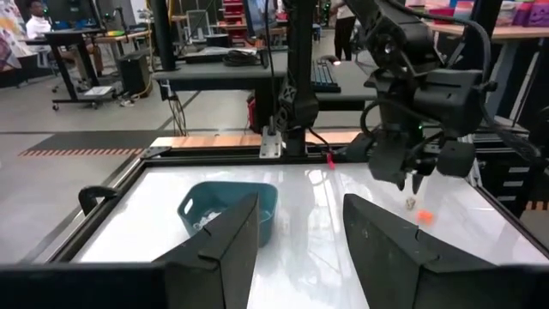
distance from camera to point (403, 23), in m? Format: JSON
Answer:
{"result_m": 0.349}
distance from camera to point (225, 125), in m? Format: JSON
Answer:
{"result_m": 2.988}
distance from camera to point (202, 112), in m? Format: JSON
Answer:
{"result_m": 3.384}
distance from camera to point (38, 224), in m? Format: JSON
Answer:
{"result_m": 1.727}
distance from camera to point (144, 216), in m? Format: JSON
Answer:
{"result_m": 0.506}
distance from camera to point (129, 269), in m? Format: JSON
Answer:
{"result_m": 0.035}
